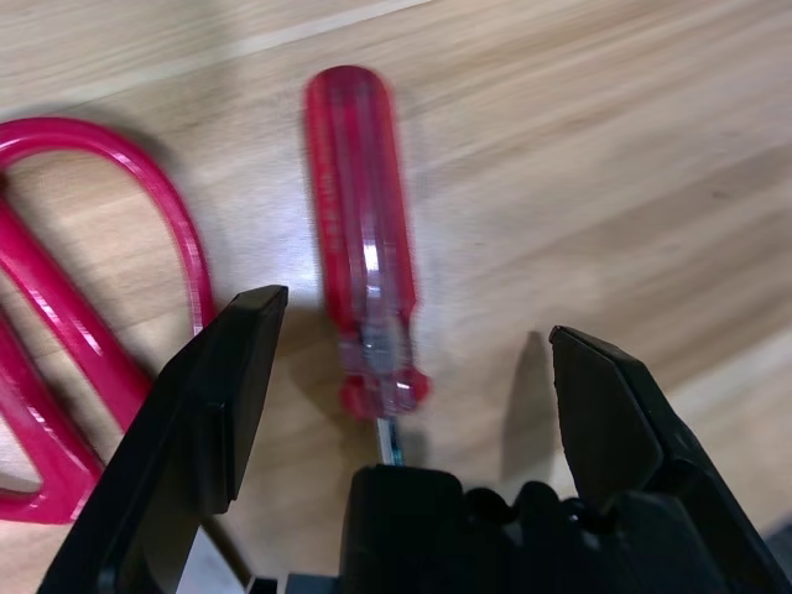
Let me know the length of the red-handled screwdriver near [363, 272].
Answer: approx. 8.8 centimeters
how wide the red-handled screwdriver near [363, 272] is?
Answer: approx. 2.3 centimeters
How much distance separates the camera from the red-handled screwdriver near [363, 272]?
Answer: approx. 11.7 centimeters
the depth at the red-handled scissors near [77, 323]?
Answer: approx. 12.1 centimeters
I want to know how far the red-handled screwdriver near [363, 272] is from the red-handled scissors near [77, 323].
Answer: approx. 7.2 centimeters
